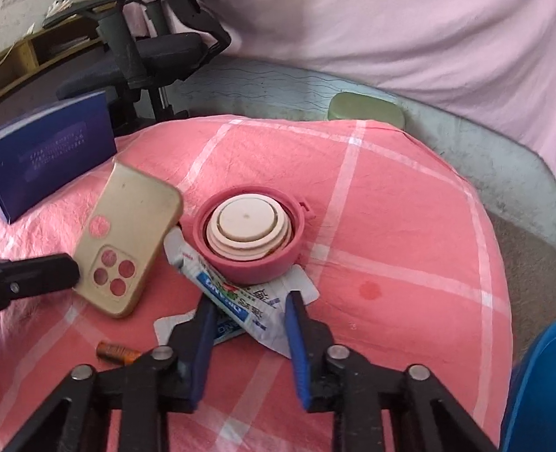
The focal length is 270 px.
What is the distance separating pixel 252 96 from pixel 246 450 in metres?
1.15

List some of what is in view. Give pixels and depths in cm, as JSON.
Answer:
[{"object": "battery", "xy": [119, 351], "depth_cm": 9.6}, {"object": "tablecloth", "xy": [408, 227], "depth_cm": 15.0}, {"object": "phone case", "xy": [130, 236], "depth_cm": 12.3}, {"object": "box", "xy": [42, 156], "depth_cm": 16.5}]

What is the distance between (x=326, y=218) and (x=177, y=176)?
0.360ft

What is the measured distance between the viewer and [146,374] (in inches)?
2.40

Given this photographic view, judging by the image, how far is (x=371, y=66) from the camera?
0.72m

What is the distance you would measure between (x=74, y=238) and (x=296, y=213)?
14.3 cm

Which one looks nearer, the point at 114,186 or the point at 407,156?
the point at 114,186

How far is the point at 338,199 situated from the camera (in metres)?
0.17

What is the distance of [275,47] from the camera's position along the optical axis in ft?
2.61

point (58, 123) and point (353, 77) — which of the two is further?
point (353, 77)

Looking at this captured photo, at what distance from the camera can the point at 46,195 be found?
0.588 ft

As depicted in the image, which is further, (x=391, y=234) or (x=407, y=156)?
(x=407, y=156)

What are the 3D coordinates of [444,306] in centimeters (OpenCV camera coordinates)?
(8.6, 3.9, 11.5)

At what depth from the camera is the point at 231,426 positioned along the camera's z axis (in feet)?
0.26

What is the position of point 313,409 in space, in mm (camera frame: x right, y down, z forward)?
(12, 52, 65)

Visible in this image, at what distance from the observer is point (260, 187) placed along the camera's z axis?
0.14 metres

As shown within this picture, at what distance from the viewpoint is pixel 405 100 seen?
2.568 ft

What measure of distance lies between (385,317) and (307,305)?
0.04 meters
